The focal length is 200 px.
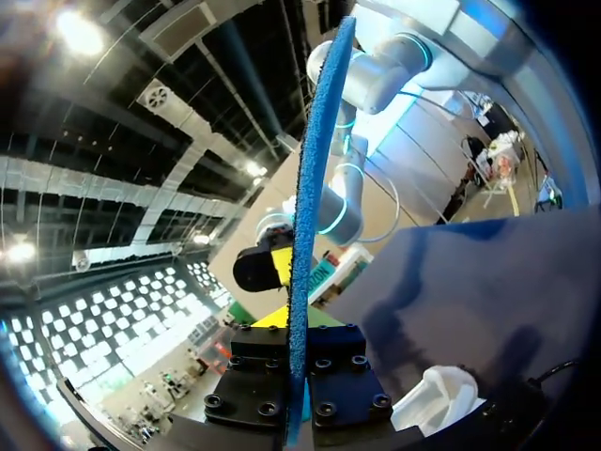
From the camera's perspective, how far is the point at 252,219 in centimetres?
239.6

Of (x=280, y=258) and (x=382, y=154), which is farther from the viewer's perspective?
(x=382, y=154)

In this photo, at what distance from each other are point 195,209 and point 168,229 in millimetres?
1558

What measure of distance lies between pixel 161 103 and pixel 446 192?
233.53 inches

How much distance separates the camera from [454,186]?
6.258 feet

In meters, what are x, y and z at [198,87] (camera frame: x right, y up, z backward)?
(-2.647, 3.759, -3.739)

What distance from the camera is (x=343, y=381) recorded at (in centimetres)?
5.4

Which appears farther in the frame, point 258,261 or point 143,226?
point 143,226

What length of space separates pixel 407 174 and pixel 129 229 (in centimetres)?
787.7

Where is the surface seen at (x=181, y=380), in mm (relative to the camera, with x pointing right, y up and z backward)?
(-4064, -5190, -4489)

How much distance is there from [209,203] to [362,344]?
847.6 cm

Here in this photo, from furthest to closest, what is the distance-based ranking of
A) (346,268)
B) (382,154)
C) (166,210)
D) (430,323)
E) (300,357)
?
(166,210) > (382,154) > (346,268) > (430,323) > (300,357)

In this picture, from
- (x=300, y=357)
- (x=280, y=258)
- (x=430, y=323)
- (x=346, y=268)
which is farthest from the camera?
(x=346, y=268)

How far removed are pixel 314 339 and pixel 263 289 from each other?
236 mm

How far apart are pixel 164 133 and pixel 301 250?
20.681ft

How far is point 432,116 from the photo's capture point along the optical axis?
6.069 feet

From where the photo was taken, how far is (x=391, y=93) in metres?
0.28

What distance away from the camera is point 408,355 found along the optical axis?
29.3 centimetres

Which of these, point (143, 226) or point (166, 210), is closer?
point (143, 226)

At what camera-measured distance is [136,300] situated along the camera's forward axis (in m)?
5.37

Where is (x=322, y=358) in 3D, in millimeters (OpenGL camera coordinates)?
(10, -52, -69)

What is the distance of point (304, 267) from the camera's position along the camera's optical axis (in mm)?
66

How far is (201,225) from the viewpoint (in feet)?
26.96
